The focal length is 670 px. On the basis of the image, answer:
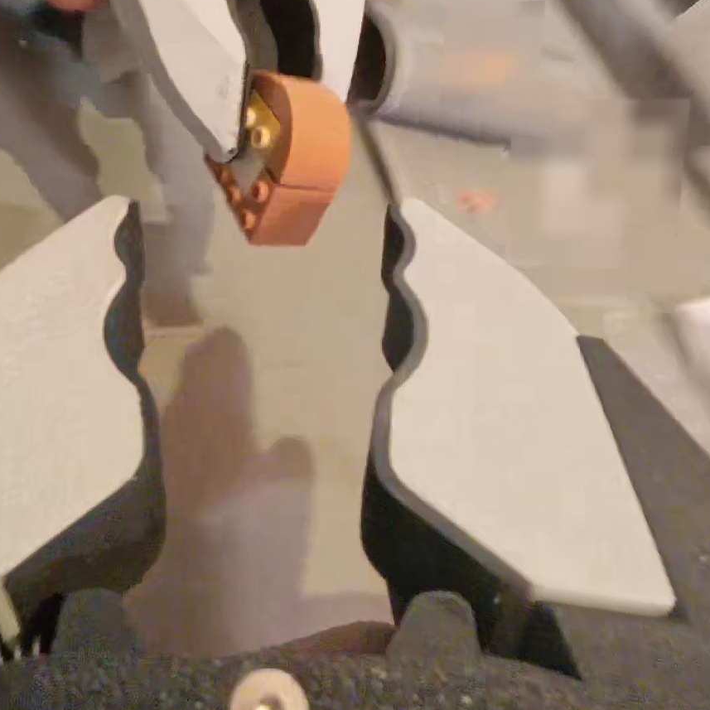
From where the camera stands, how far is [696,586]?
72mm

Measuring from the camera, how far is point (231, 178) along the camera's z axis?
0.490 feet

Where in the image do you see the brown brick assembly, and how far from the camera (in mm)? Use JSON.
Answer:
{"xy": [302, 164], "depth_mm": 135}

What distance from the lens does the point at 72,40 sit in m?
0.23

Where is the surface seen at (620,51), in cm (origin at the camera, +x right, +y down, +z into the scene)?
(20.5, -24.4, 52.7)

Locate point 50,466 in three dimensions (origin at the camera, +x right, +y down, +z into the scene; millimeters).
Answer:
(-34, 11, 71)

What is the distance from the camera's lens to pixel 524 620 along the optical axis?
0.07m

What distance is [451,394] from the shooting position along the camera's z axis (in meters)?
0.09

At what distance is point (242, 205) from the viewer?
0.482ft

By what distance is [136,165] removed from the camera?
0.21m

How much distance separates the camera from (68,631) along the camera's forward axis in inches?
2.32
